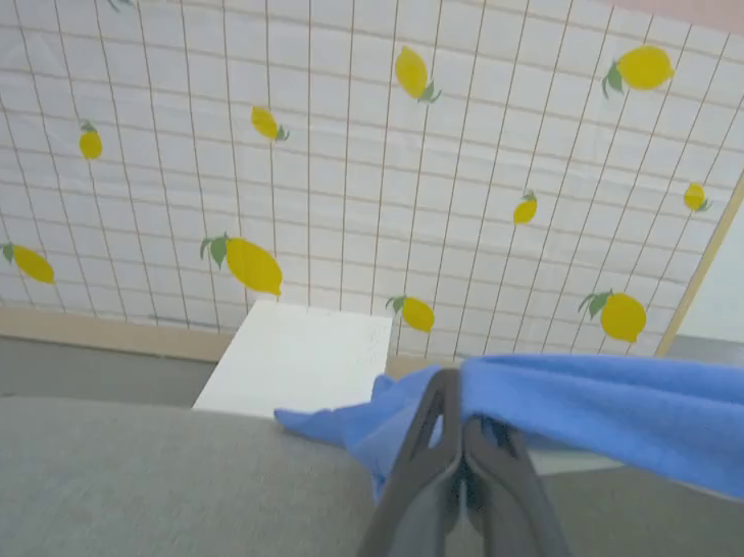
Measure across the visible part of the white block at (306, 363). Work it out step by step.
Actual size ≈ 21.6 cm
Endpoints: (225, 352), (379, 374)
Size in pixels = √((379 - 225)² + (374 - 352)²) = 156 px
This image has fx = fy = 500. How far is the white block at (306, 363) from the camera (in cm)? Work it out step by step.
Depth = focal length × actual size / size in pixels = 500 × 21.6 / 156 = 69.2 cm
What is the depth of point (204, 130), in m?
0.652
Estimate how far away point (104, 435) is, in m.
0.303
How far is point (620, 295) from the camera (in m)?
0.800
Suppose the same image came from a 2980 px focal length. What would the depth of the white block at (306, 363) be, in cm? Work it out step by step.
Depth = focal length × actual size / size in pixels = 2980 × 21.6 / 156 = 412.6 cm
